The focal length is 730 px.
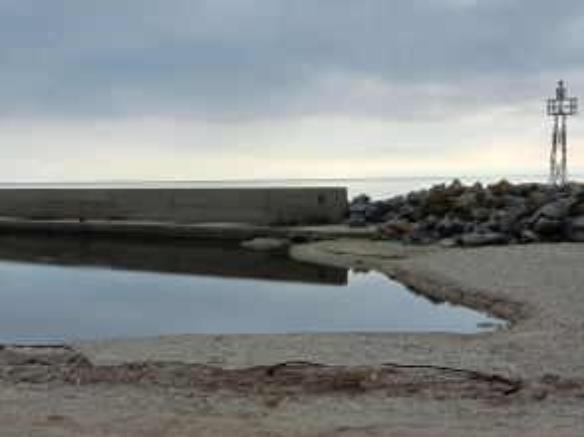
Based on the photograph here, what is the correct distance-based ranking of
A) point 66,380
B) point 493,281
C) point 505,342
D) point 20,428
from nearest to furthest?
1. point 20,428
2. point 66,380
3. point 505,342
4. point 493,281

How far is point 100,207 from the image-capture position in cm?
3103

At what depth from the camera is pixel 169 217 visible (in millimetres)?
29314

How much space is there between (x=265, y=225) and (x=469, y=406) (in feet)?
68.4

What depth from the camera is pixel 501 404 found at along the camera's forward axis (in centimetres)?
564

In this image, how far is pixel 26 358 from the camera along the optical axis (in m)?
7.31

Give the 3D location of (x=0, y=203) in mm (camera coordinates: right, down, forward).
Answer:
(-13583, -648, 33904)

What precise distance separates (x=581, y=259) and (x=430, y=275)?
3171 millimetres

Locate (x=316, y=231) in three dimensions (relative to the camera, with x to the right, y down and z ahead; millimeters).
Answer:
(809, 462, 23931)

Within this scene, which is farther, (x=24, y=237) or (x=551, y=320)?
(x=24, y=237)

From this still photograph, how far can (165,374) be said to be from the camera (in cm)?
667

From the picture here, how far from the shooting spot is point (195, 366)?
695cm

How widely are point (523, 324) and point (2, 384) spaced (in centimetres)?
671

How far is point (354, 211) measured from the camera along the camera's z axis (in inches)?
1066

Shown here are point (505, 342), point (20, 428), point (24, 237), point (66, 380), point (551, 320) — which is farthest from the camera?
point (24, 237)

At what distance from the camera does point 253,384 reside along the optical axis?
20.9 feet

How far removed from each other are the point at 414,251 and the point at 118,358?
1340 cm

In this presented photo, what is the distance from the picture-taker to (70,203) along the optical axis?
104ft

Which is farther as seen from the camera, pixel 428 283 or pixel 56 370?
pixel 428 283

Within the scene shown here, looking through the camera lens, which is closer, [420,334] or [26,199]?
[420,334]

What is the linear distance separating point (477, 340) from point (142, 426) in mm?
4741

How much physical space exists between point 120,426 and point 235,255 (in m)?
16.6

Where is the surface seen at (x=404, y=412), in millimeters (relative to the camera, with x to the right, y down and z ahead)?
(861, 1488, 5477)
